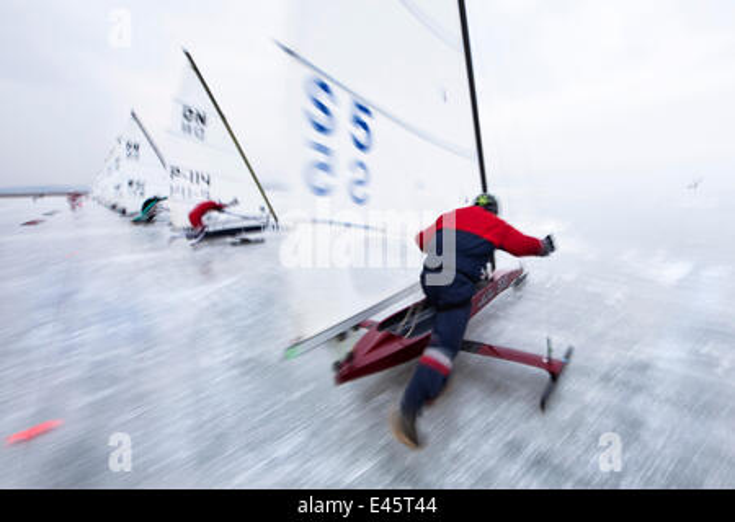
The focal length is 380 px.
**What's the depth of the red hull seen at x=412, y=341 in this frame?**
306.0 cm.

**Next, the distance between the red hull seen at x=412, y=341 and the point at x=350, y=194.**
131.4 cm.

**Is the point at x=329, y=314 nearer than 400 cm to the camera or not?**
Yep.

